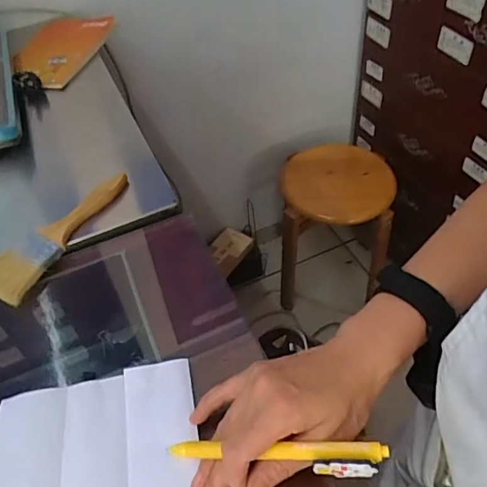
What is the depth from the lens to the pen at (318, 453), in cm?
29.9
